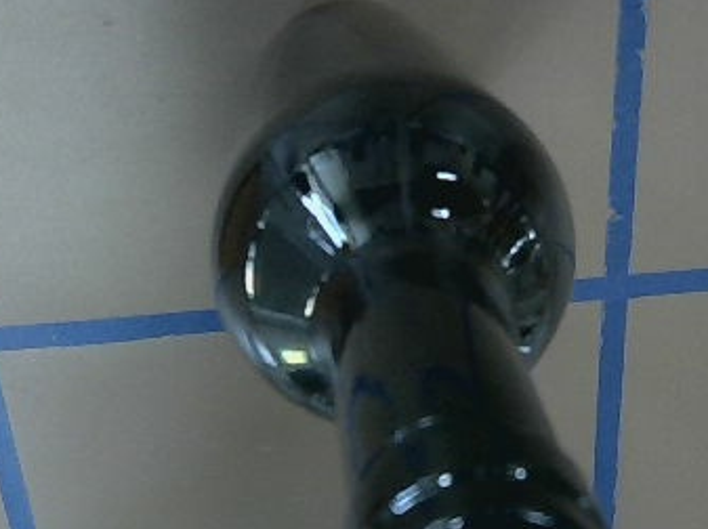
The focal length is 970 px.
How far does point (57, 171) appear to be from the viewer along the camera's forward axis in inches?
13.31

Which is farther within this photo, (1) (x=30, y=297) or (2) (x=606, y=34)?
(1) (x=30, y=297)

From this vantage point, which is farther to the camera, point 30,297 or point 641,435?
point 641,435

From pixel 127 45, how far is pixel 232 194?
0.156 meters

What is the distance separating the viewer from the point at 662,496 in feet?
1.345

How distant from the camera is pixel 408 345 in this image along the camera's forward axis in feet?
0.433

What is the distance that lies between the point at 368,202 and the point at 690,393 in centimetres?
26.6

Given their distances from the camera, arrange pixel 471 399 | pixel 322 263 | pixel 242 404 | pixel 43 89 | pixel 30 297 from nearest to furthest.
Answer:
1. pixel 471 399
2. pixel 322 263
3. pixel 43 89
4. pixel 30 297
5. pixel 242 404

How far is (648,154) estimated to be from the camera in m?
0.347

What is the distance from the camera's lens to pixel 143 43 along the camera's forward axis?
0.322m

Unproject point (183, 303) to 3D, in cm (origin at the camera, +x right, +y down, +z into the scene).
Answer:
(-6.3, 1.4, 36.2)

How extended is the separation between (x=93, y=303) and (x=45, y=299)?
0.68 inches

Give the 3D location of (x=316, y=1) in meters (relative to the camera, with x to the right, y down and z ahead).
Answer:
(-0.012, -0.086, 0.320)

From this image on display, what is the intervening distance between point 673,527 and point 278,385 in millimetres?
295

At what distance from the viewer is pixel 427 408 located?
0.117 meters

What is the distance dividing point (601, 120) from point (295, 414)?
0.162m

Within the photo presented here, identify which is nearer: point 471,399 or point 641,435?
point 471,399

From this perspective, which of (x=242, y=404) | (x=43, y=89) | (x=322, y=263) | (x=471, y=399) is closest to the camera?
(x=471, y=399)

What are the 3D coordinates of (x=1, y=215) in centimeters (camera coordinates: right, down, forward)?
(-12.3, -1.7, 34.3)

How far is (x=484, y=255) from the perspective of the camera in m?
0.167

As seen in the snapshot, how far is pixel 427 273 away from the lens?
153 mm

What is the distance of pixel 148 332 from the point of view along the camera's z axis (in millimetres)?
366

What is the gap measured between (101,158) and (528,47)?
0.151 metres
